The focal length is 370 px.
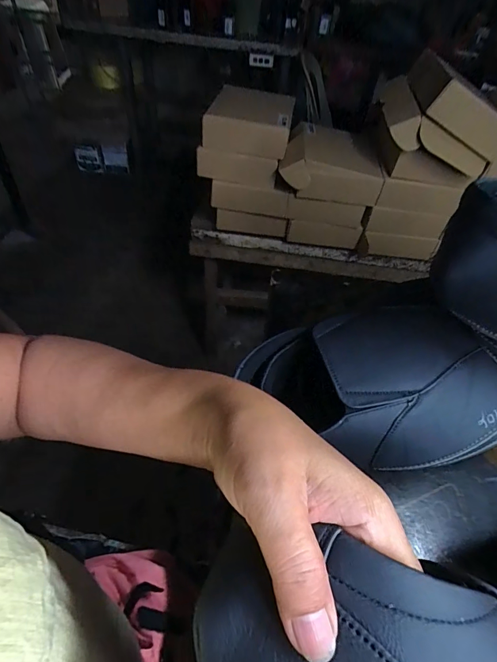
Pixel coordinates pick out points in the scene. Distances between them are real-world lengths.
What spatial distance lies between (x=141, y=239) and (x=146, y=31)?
0.785 m

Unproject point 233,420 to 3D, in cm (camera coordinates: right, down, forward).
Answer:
(-0.7, 4.3, 17.6)

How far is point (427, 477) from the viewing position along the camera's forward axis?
38.6 cm

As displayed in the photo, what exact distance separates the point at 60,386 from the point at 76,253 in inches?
61.76

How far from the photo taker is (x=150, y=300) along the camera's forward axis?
5.133 feet

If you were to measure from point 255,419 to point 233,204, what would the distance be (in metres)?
0.905

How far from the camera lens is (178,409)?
21.3 cm

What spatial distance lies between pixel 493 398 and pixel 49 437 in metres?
0.367

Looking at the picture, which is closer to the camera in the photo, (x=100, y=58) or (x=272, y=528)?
(x=272, y=528)

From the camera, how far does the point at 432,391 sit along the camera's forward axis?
30.8 cm

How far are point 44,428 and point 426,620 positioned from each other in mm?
269

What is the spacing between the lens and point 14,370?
26.6 centimetres

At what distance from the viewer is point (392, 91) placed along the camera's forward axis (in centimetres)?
105.3

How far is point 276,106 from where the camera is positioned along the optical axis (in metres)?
0.997

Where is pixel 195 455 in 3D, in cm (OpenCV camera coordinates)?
(-3.1, 7.2, 21.4)

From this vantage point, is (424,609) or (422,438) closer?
(424,609)

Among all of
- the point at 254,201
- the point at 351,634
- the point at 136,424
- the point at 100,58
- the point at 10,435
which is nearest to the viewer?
the point at 351,634

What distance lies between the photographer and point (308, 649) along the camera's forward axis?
132mm

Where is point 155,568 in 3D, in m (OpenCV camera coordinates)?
(-0.105, 0.270, 0.418)

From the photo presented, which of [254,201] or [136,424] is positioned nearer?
[136,424]

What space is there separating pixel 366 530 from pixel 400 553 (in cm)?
1.6

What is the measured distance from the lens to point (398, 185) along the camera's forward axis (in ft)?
2.971

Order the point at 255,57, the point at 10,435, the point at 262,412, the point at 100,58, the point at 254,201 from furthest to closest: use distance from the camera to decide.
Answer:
the point at 100,58 → the point at 255,57 → the point at 254,201 → the point at 10,435 → the point at 262,412
